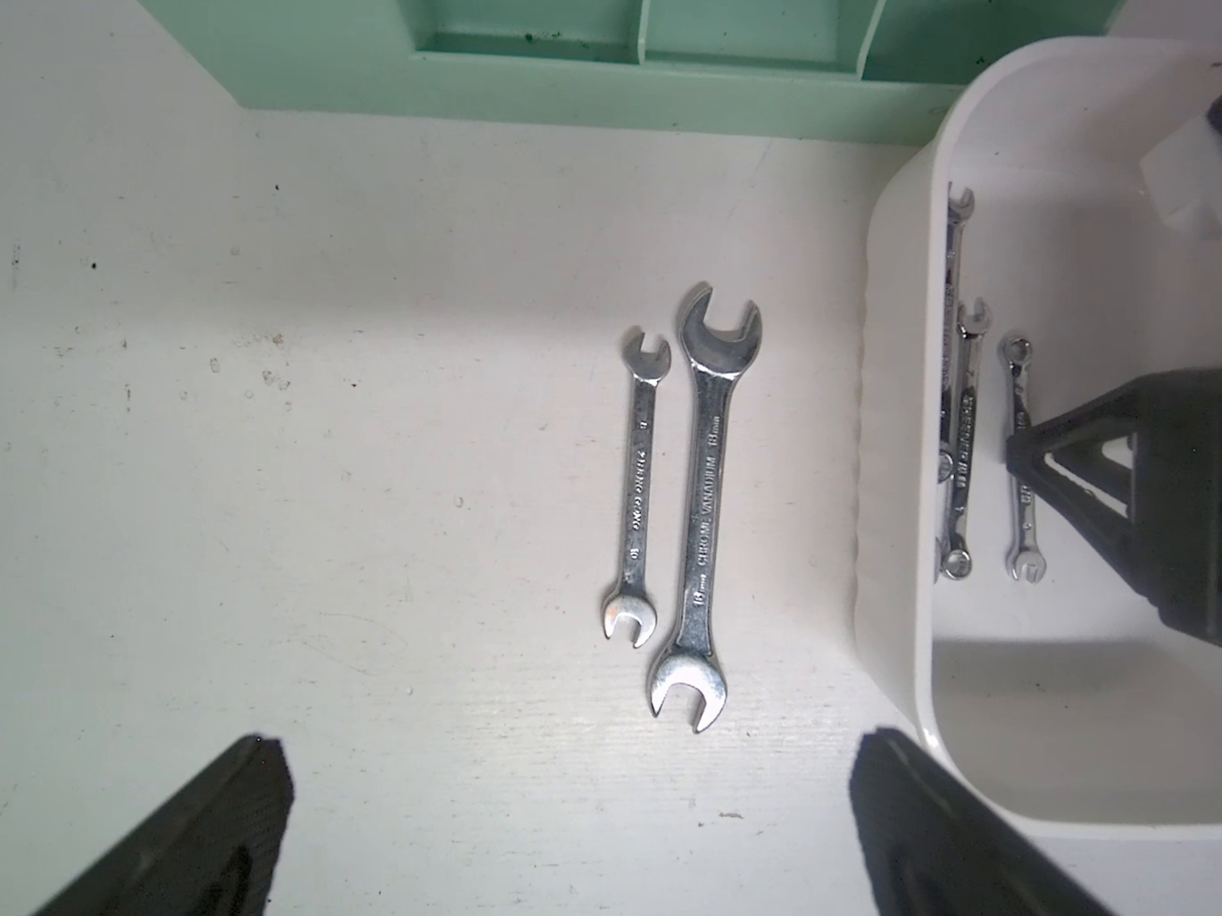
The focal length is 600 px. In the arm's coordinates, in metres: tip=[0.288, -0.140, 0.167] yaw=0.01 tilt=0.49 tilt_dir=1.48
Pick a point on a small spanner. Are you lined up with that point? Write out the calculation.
Small spanner: pixel (974, 321)
Going straight down, the gripper lands at: (557, 554)
Offset right in the image ≈ 0.180 m
Offset up in the image ≈ 0.092 m
Image right, in the arm's axes = (cos(yaw), sin(yaw)) = (cos(0.01), sin(0.01)) = (1.000, 0.010)
Image up, in the arm's axes = (-sin(yaw), cos(yaw)) = (-0.010, 1.000)
Move = offset right · image right + offset up · image up = 0.180 · (1.000, 0.010) + 0.092 · (-0.010, 1.000) = (0.179, 0.094) m
Target = tip + move = (0.288, -0.140) + (0.179, 0.094) = (0.467, -0.046) m
Distance to move = √(0.179² + 0.094²) = 0.202 m
Lined up (within 0.02 m)? 0.202 ≥ 0.02, so no
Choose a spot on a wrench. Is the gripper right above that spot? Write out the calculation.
Wrench: pixel (719, 354)
Going straight down, the gripper lands at: (557, 554)
Offset right in the image ≈ 0.069 m
Offset up in the image ≈ 0.078 m
Image right, in the arm's axes = (cos(yaw), sin(yaw)) = (cos(0.01), sin(0.01)) = (1.000, 0.010)
Image up, in the arm's axes = (-sin(yaw), cos(yaw)) = (-0.010, 1.000)
Move = offset right · image right + offset up · image up = 0.069 · (1.000, 0.010) + 0.078 · (-0.010, 1.000) = (0.068, 0.079) m
Target = tip + move = (0.288, -0.140) + (0.068, 0.079) = (0.356, -0.061) m
Distance to move = √(0.068² + 0.079²) = 0.104 m
Lined up (within 0.02 m)? 0.104 ≥ 0.02, so no
